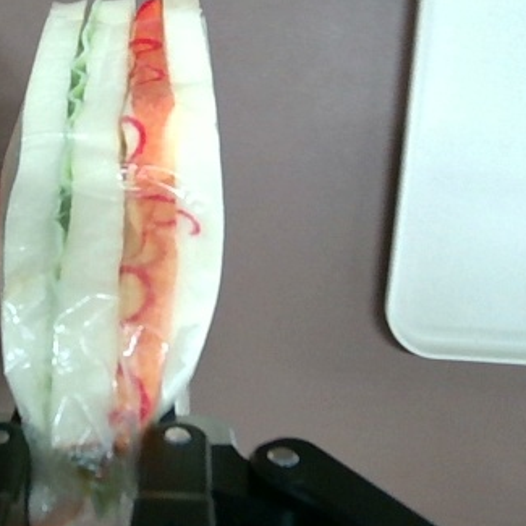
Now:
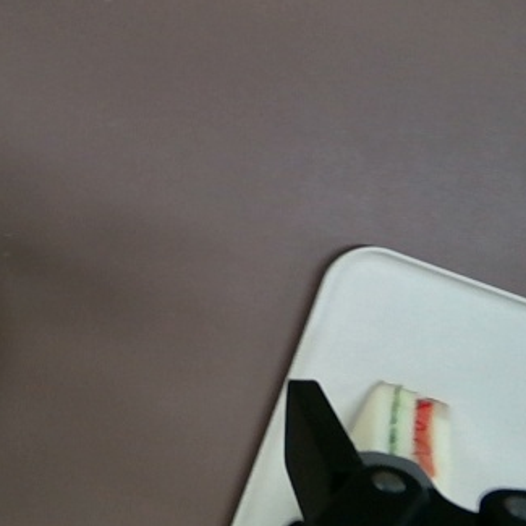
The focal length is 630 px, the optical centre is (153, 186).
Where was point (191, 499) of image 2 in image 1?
[337, 268]
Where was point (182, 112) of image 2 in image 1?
out of view
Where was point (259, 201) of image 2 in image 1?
out of view
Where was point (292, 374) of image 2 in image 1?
[413, 99]
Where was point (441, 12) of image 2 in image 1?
out of view
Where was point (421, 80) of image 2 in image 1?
out of view
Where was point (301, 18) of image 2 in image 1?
out of view
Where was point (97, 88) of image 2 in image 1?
out of view
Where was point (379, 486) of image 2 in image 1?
on the gripper
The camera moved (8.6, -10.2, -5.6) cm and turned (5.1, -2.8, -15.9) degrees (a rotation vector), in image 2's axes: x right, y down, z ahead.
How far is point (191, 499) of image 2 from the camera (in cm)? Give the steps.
Same point in image 1: (337, 268)
Lens distortion: small
Without the rotation = (337, 268) rotated by (-5.1, 2.8, 15.9) degrees = (336, 380)
Shift in x = 336 - 191 = 145 px
Pixels from centre = 336 - 153 = 183 px
Depth = (focal length * move right - pixels from centre * move ahead) / shift = (630 * 8.6 - 183 * (-5.6)) / 145 = (5418 - (-1024.8)) / 145 = 6442.8 / 145 = 44.4 cm
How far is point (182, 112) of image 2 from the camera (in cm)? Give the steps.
Same point in image 1: out of view, so can't triangulate
Estimated depth ~ 44.2 cm
